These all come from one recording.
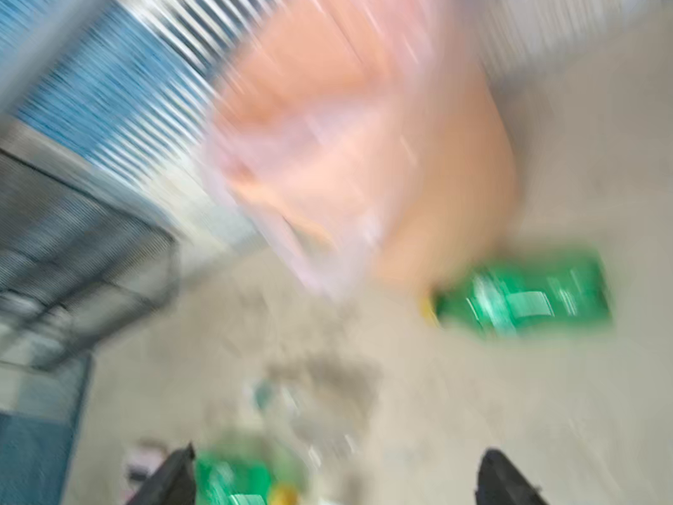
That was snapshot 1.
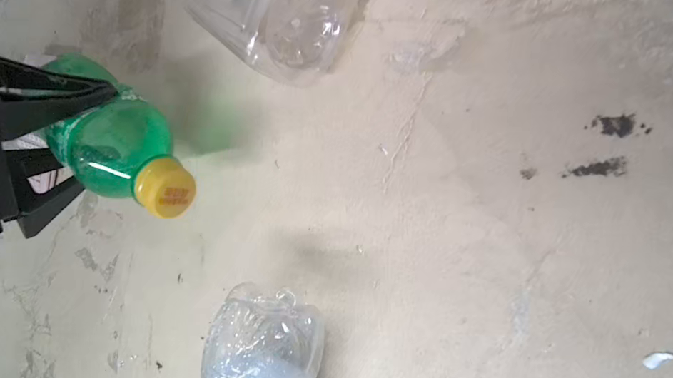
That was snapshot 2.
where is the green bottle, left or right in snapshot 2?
left

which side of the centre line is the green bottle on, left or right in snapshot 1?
right

